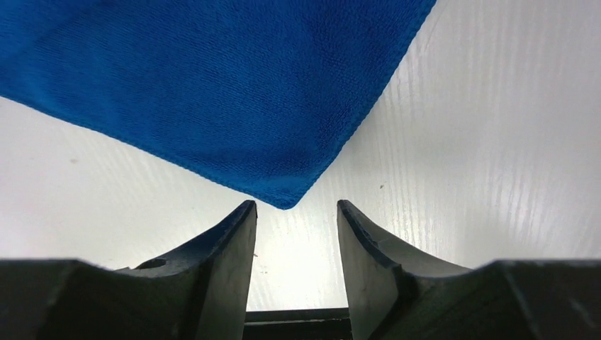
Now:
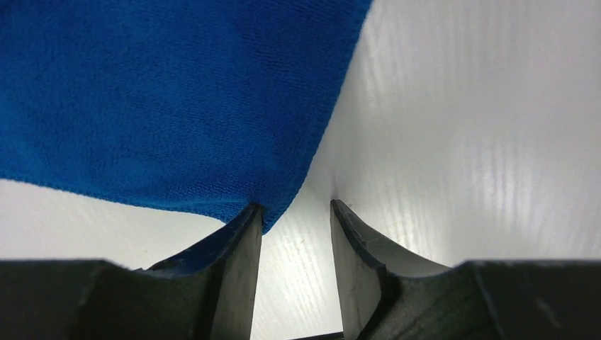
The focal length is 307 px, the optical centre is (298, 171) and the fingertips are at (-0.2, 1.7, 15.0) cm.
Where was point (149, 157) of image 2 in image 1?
[210, 125]
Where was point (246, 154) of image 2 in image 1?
[293, 134]
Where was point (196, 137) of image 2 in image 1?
[253, 113]
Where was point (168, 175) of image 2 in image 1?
[222, 143]
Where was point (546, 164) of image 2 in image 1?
[563, 169]
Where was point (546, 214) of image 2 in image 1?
[558, 215]
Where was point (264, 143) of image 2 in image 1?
[310, 127]
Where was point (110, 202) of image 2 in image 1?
[165, 161]
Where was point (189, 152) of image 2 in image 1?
[244, 126]
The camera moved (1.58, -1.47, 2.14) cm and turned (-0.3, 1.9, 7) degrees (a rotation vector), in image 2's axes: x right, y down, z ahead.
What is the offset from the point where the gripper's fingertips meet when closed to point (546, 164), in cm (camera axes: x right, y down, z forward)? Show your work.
Match in image 1: (563, 169)
Lens distortion: small
Without the rotation = (563, 169) rotated by (0.3, -1.9, -7) degrees = (544, 137)
Parallax in y = 137 - 164 = -27 px
Pixels from centre = 137 - 171 = -34 px
Depth = (focal length · move down - pixels from centre · move ahead) / parallax = (307 · (-1.47) - (-34) · 2.14) / (-27) = (-451.29 - (-72.76)) / (-27) = -378.53 / (-27) = 14.0 cm
Right of the camera = (x - centre x) · depth / focal length = (546 - 298) · 14.0 / 307 = 11.3 cm
Down from the camera = (y - centre y) · depth / focal length = (164 - 171) · 14.0 / 307 = -0.3 cm
Offset = (right, down, depth) - fingertips = (11.3, -0.3, 14.0) - (-0.2, 1.7, 15.0) = (11.5, -2.0, -1.0) cm
Would the fingertips close on that exact spot? no
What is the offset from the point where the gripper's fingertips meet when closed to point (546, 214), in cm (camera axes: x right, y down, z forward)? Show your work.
Match in image 1: (558, 215)
Lens distortion: small
Without the rotation = (558, 215) rotated by (0.3, -1.9, -7) degrees = (544, 182)
Parallax in y = 182 - 214 = -32 px
Pixels from centre = 182 - 171 = 11 px
Depth = (focal length · move down - pixels from centre · move ahead) / parallax = (307 · (-1.47) - 11 · 2.14) / (-32) = (-451.29 - 23.54) / (-32) = -474.83 / (-32) = 14.8 cm
Right of the camera = (x - centre x) · depth / focal length = (546 - 298) · 14.8 / 307 = 12.0 cm
Down from the camera = (y - centre y) · depth / focal length = (214 - 171) · 14.8 / 307 = 2.1 cm
Offset = (right, down, depth) - fingertips = (12.0, 2.1, 14.8) - (-0.2, 1.7, 15.0) = (12.2, 0.4, -0.2) cm
Would the fingertips close on that exact spot? no
